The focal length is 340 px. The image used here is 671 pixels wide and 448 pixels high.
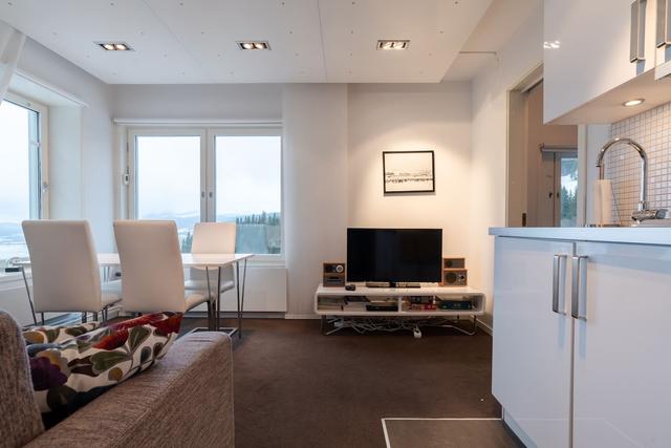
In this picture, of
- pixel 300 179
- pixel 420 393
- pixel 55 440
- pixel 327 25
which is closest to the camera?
pixel 55 440

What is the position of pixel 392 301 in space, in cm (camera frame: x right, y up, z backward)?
(56, -76, -331)

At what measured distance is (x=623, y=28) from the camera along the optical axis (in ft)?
4.07

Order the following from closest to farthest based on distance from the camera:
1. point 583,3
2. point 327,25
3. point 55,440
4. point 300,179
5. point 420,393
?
point 55,440, point 583,3, point 420,393, point 327,25, point 300,179

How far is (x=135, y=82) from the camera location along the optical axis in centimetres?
349

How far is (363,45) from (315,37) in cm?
39

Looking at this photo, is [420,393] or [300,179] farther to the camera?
[300,179]

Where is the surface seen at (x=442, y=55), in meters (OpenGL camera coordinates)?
(0.91, 1.42, -2.84)

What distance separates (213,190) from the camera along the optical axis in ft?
13.0

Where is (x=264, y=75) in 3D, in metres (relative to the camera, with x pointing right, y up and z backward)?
(-0.69, 1.45, -3.27)

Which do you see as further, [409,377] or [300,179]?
[300,179]

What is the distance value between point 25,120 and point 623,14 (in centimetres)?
445

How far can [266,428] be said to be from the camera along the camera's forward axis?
1662mm

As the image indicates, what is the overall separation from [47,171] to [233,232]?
76.9 inches

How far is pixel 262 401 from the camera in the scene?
6.31ft

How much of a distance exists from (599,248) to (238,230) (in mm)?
3578

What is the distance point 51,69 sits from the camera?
3.05 metres

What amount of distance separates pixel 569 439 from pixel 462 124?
3.21 m

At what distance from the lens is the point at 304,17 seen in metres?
2.34

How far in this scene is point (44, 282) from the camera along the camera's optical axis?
2256mm

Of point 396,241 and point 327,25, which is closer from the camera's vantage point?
point 327,25

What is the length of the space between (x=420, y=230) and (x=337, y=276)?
95cm

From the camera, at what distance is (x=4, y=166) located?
9.58 ft
